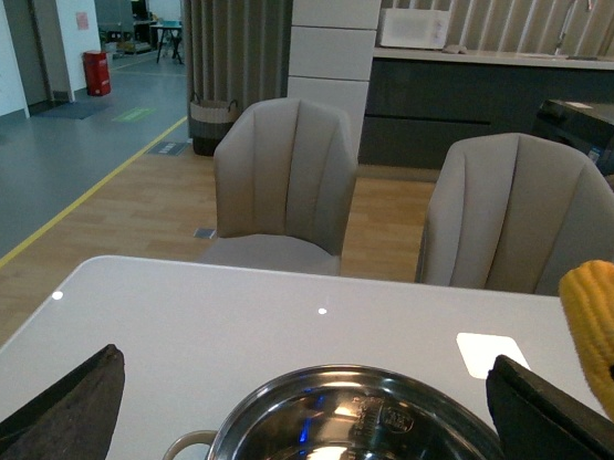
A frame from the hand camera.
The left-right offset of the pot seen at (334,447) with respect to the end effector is 6cm right.
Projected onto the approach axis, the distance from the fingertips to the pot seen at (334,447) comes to 20cm.
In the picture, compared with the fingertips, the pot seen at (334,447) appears lower.
